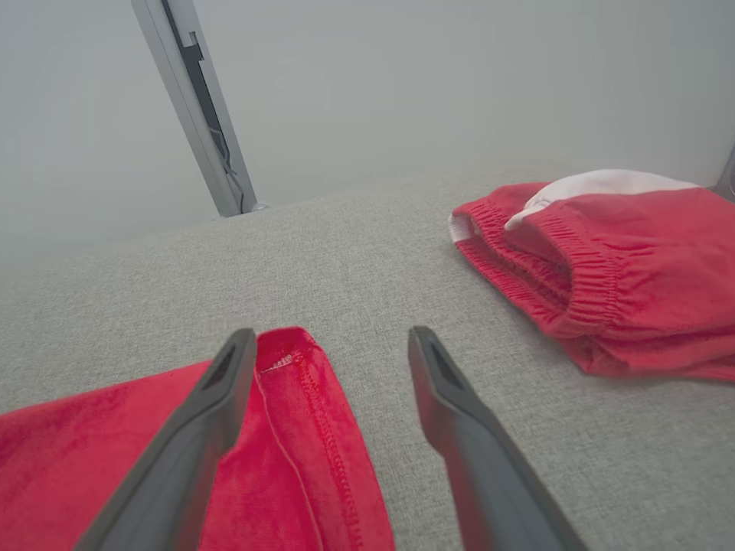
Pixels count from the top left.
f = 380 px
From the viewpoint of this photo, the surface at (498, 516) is 6.1 cm away.
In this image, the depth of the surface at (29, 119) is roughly 49.3 cm.
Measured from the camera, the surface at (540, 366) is 17.7 cm away.
